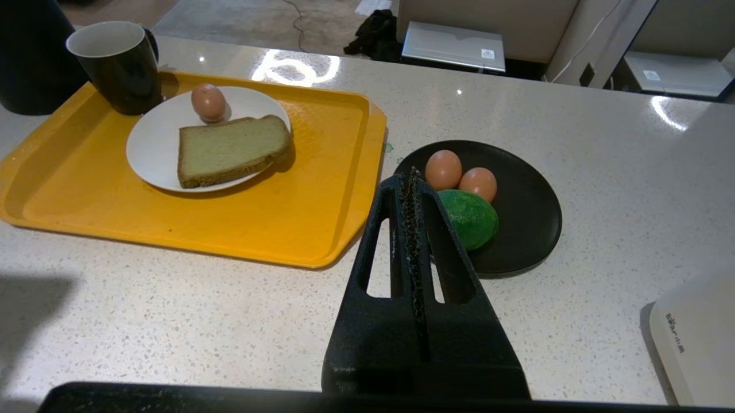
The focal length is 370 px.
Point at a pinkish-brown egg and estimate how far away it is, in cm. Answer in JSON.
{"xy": [478, 182], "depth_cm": 41.6}
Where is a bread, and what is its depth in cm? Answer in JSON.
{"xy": [228, 149], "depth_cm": 45.2}
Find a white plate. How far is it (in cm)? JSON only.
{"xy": [151, 151], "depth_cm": 45.7}
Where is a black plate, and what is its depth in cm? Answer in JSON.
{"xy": [526, 202], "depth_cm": 44.9}
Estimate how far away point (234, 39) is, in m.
2.19
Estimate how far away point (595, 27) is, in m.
1.55
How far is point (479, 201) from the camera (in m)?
0.37
